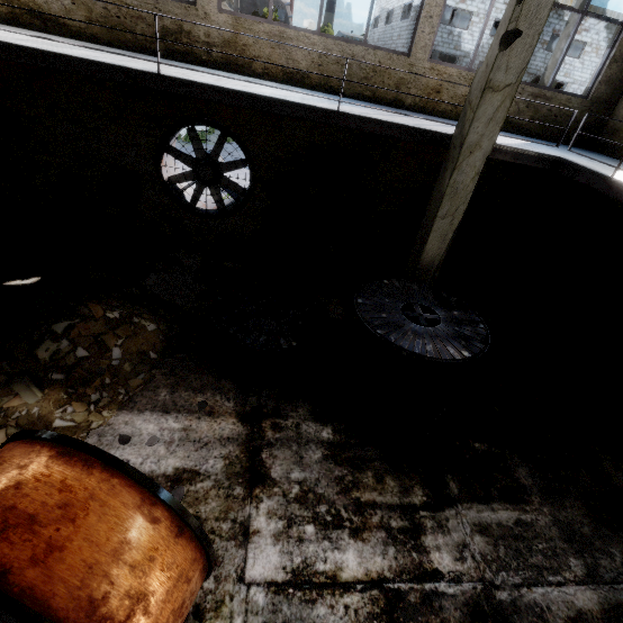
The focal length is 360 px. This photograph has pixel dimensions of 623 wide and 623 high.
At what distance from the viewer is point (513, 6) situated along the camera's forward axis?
13.9 feet

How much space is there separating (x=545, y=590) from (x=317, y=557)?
2.78m

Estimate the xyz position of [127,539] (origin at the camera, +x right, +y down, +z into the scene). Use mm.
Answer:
(-1206, 1498, 2452)

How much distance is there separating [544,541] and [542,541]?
3 centimetres

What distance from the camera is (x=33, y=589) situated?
209 centimetres

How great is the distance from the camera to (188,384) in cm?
591

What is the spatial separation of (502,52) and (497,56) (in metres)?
0.07

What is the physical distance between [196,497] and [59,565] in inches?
97.1

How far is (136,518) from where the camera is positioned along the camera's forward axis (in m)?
2.54

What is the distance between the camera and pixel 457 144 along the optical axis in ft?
17.4

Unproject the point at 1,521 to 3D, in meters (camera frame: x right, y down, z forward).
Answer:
(-1.86, 1.26, 2.27)

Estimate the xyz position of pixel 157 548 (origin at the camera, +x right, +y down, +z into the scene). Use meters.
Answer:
(-1.06, 1.63, 2.56)

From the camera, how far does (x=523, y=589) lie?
4.23m

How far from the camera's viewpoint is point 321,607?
12.6 ft

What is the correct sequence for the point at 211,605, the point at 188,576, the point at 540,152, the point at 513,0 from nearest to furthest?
the point at 188,576, the point at 211,605, the point at 513,0, the point at 540,152

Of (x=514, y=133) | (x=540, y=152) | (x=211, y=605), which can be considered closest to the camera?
(x=211, y=605)

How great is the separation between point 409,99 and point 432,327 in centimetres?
522

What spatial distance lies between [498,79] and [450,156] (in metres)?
1.13

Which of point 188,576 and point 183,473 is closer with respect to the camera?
point 188,576

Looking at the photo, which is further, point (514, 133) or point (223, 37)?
point (514, 133)

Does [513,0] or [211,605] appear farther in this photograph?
[513,0]

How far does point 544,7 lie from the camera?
13.8 ft

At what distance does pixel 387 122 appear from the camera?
17.9 feet
